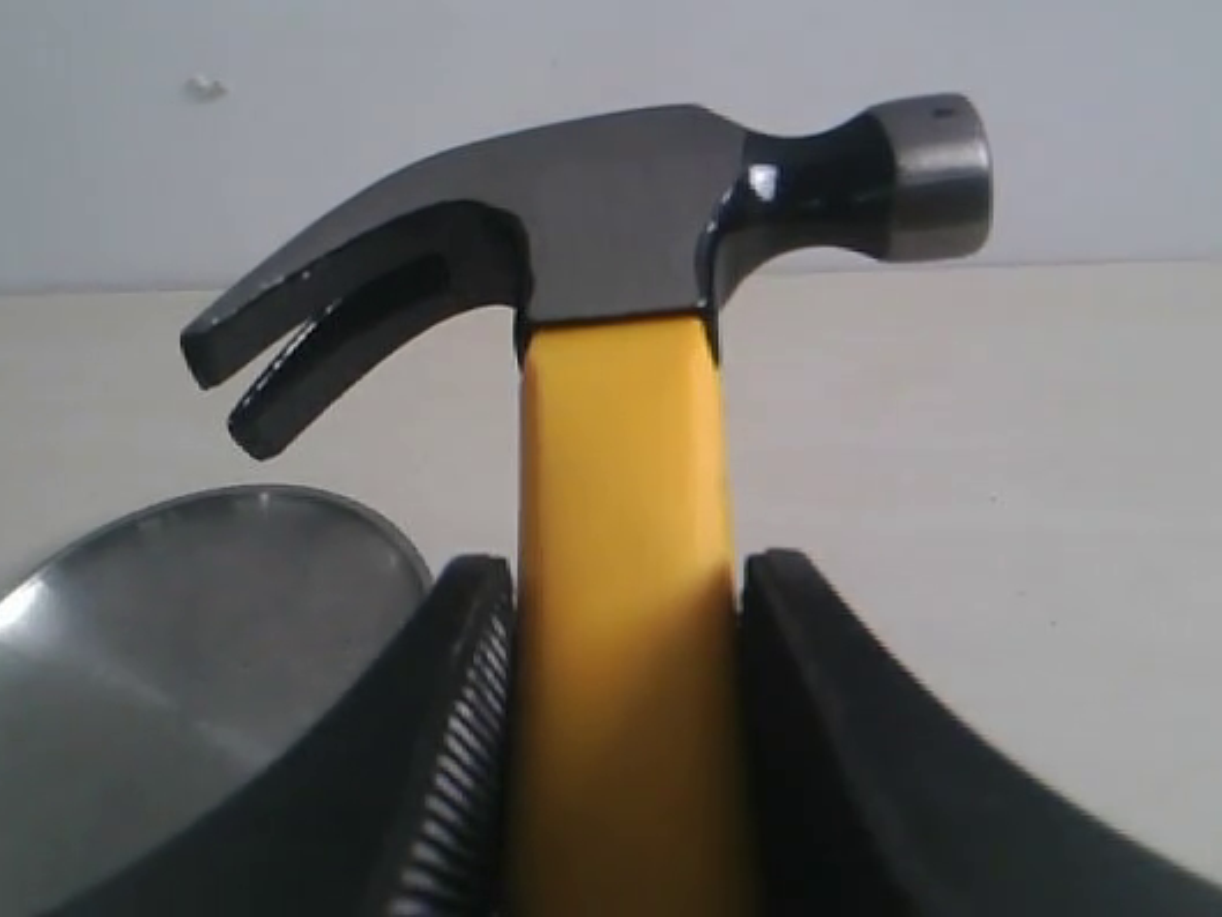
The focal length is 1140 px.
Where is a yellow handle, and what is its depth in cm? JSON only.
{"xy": [627, 768], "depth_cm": 9.1}
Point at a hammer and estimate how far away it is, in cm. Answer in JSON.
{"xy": [615, 225], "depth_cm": 12.1}
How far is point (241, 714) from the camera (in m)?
0.436
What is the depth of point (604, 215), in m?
0.123
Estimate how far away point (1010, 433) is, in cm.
49.0
